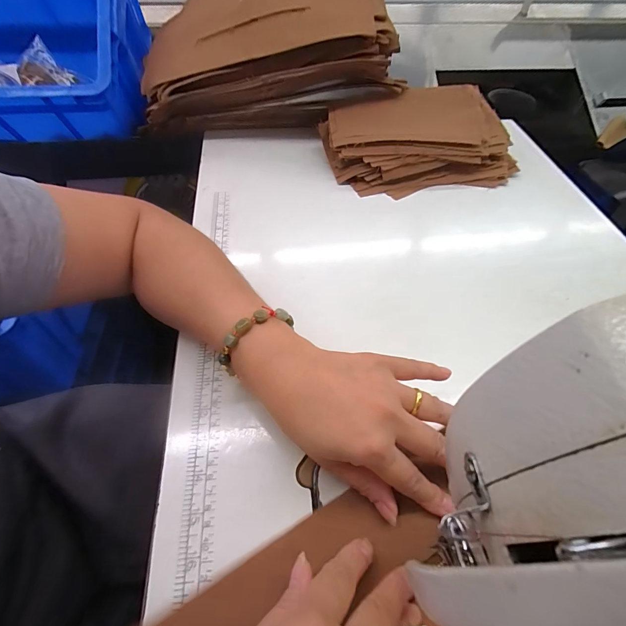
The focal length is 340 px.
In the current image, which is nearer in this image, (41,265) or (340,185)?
(41,265)

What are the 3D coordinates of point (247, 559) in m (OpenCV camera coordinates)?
(-0.044, 0.165, 0.228)

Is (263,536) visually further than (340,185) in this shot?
No

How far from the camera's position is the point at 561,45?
79.9cm

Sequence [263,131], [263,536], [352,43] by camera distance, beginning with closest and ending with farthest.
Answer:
[263,536] < [352,43] < [263,131]

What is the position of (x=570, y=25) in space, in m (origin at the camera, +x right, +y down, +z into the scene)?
(0.605, -0.675, 0.805)

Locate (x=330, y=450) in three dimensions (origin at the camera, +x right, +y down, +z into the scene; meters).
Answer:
(0.012, 0.092, 0.230)

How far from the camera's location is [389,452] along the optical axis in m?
0.220

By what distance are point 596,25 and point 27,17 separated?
4.050 ft

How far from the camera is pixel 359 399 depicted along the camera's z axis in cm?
22.7

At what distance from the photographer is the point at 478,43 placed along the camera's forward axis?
31.05 inches

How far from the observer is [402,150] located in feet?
1.530

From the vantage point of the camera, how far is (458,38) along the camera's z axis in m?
0.785

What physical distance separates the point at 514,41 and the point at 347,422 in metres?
0.995

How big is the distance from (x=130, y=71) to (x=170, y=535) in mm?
674

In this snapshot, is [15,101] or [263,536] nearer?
[263,536]

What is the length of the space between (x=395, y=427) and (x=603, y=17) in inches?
47.19

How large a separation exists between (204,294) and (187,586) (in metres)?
0.197

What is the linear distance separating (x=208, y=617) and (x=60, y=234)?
0.925 feet

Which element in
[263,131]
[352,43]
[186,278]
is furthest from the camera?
[263,131]

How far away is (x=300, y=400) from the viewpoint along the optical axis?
233 mm

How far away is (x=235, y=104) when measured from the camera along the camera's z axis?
506 mm

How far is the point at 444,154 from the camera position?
18.60 inches
